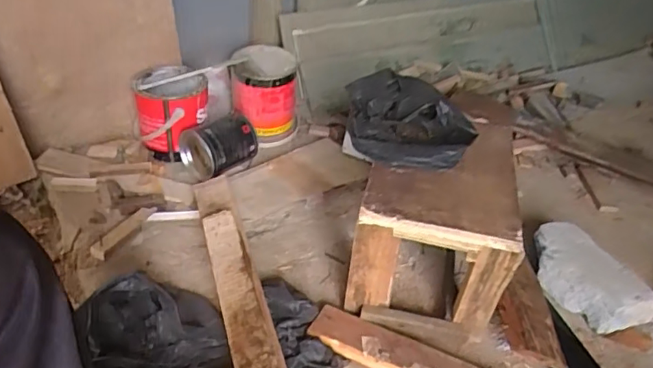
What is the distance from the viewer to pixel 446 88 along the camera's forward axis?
1512 millimetres

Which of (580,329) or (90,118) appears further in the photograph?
(90,118)

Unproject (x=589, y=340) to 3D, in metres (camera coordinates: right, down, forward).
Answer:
(0.427, 0.253, 0.876)

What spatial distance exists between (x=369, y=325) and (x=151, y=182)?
537 millimetres

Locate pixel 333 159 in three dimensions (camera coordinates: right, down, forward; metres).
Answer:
(0.015, -0.054, 1.203)

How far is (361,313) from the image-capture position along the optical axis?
2.784ft

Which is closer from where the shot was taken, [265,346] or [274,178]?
[265,346]

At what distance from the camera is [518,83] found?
159.0 cm

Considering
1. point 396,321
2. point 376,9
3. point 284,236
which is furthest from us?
point 376,9

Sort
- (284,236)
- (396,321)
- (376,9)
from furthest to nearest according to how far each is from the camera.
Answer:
(376,9), (284,236), (396,321)

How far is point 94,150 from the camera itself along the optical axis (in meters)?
1.191

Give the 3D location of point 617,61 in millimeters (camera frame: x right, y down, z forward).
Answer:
(964, -405, 1788)

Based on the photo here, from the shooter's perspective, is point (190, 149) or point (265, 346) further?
point (190, 149)

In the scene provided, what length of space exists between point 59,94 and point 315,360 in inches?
31.31

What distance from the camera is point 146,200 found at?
102.0 centimetres

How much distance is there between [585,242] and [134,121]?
934 mm

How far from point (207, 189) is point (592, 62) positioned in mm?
1414

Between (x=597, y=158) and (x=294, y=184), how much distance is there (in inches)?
28.64

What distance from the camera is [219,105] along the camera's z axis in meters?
1.351

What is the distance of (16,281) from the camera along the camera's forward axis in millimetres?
326

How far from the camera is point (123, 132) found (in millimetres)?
1191

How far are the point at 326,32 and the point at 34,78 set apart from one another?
67.2cm

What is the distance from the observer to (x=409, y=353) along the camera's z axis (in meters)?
0.793
